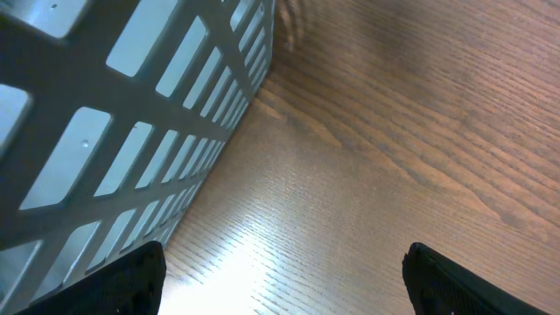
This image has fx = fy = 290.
Prompt: What's the depth of the point at <469, 265> in this frame? (in m) Roughly is fine. Just the number.
Response: 0.26

Prompt: how far apart the grey slotted basket at pixel <131, 114> and the point at <328, 54>
(in m) Roughly is fine. Just the number.
Response: 0.23

Prompt: Please verify whether the lens is less than 0.1 m from the point at <427, 209>. True or false?
Response: False.

